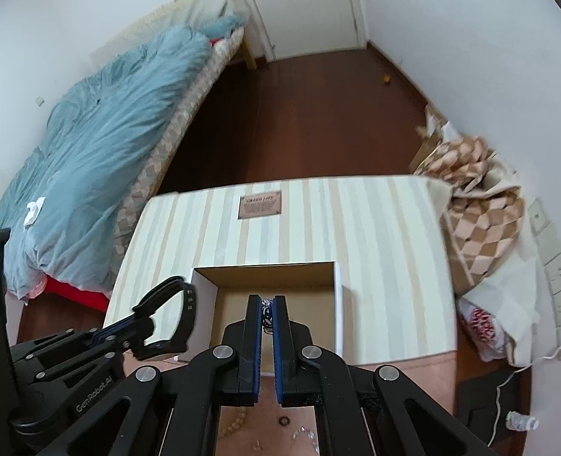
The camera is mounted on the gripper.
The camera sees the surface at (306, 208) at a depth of 39.3 centimeters.
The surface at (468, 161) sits 55.1 centimeters from the camera.
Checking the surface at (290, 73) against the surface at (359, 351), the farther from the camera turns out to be the surface at (290, 73).
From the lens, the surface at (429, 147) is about 70.9 centimeters away.
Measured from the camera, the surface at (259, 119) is 138.0 centimeters away.
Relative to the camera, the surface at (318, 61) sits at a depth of 173.4 centimeters.
